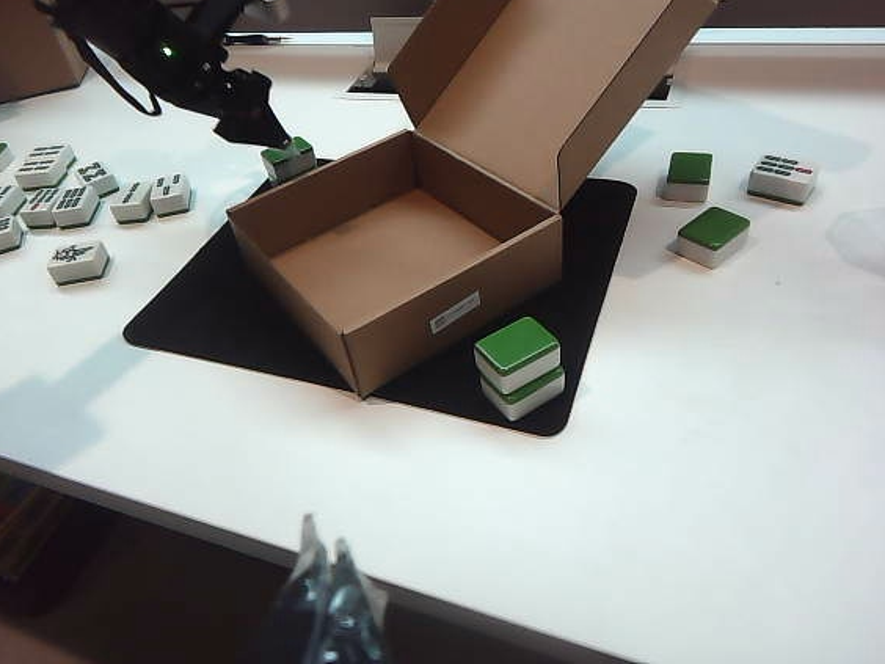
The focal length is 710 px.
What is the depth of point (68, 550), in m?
1.279
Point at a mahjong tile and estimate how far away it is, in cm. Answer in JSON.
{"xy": [171, 192], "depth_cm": 71.5}
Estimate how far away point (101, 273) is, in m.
0.656
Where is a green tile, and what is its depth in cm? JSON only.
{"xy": [716, 228], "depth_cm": 54.0}
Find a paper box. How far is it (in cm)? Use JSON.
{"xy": [394, 248], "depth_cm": 61.2}
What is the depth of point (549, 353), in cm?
44.0
